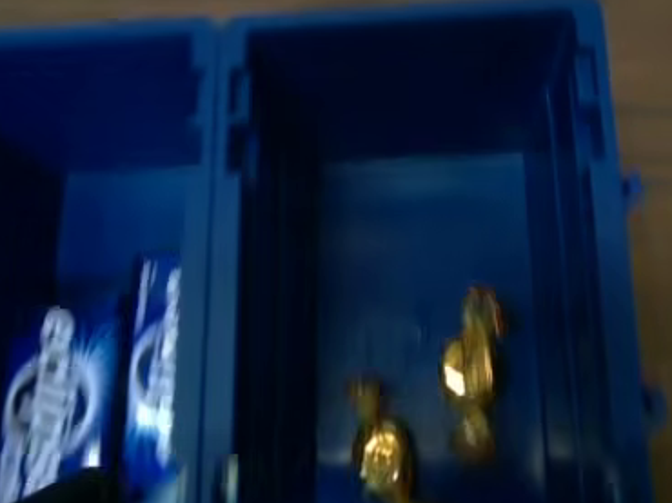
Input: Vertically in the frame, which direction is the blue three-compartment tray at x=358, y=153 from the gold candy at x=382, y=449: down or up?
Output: Up.
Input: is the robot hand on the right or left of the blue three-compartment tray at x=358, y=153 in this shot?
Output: Right.
